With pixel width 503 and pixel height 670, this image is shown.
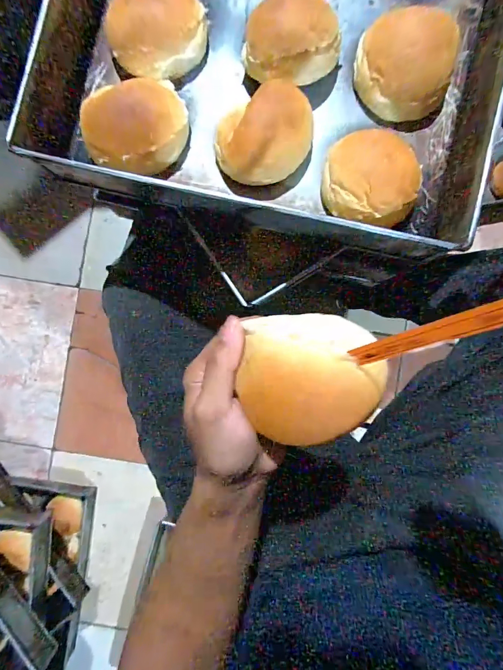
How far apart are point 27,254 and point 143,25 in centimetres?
74.6

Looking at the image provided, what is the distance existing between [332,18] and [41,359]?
0.908 m

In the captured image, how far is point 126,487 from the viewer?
3.117ft

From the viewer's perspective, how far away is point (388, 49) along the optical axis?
34.0 cm

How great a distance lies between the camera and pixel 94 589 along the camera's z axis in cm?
89.3

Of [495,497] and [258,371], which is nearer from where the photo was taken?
[258,371]

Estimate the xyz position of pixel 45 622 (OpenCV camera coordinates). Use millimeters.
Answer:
(-423, 591, 738)

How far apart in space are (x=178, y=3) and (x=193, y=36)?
0.102 feet

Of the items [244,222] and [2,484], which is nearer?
[244,222]

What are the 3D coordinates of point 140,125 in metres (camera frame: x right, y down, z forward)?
(-0.106, -0.202, 0.345)

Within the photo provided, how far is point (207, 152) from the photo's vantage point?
0.385m

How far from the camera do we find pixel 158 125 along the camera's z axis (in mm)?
346

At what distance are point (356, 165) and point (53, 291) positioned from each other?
809mm

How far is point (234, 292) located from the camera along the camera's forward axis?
381 millimetres

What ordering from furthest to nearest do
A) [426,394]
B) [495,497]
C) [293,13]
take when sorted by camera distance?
1. [426,394]
2. [495,497]
3. [293,13]

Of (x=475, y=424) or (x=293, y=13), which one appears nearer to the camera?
(x=293, y=13)

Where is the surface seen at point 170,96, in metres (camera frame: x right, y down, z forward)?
(-0.080, -0.238, 0.357)

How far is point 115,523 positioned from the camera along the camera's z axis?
0.933 m

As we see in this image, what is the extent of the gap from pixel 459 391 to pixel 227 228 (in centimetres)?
34.7

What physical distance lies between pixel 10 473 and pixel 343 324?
999mm

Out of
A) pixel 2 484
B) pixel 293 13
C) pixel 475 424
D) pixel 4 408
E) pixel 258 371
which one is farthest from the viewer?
pixel 4 408

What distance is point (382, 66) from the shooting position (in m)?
0.347

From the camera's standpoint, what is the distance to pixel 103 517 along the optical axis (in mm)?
907
